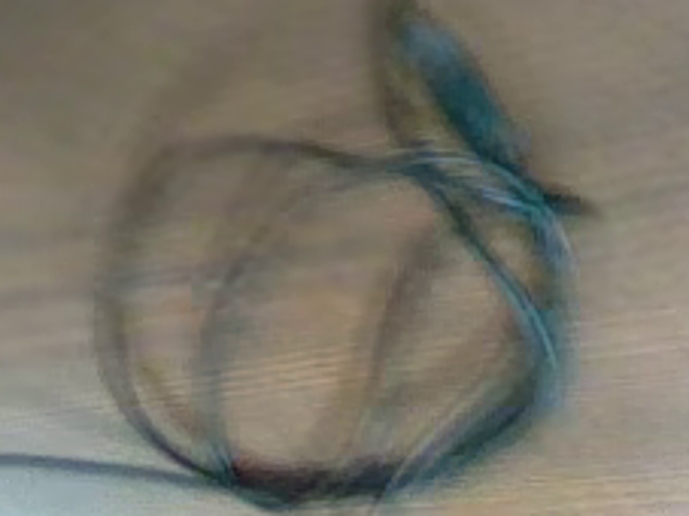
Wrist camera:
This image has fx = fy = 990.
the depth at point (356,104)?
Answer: 30.5 cm.
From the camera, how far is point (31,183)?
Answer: 34.1 cm.
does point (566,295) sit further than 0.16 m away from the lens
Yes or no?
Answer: Yes.
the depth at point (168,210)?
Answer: 32.6 cm.
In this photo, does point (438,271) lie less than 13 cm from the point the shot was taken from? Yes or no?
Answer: No.
